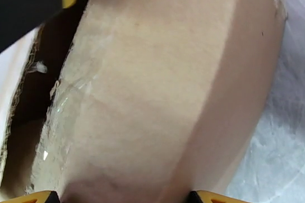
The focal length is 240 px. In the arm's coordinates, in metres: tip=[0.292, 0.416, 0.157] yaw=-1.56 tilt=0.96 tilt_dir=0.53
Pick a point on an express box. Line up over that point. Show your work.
Express box: pixel (161, 82)
Going straight down, the gripper lands at: (127, 201)
Gap right in the picture ≈ 0.025 m
Gap up in the picture ≈ 0.043 m
Picture right, in the arm's axes = (cos(yaw), sin(yaw)) = (cos(-1.56), sin(-1.56)) = (0.011, -1.000)
Picture up, in the arm's axes = (-sin(yaw), cos(yaw)) = (1.000, 0.011)
Move = gap right × picture right + gap up × picture up = 0.025 × (0.011, -1.000) + 0.043 × (1.000, 0.011) = (0.043, -0.025) m
Goal = tip + move = (0.292, 0.416) + (0.043, -0.025) = (0.335, 0.391) m
Length of the move = √(0.043² + (-0.025)²) = 0.050 m
Lined up to begin with (within 0.02 m)? 0.050 ≥ 0.02, so no
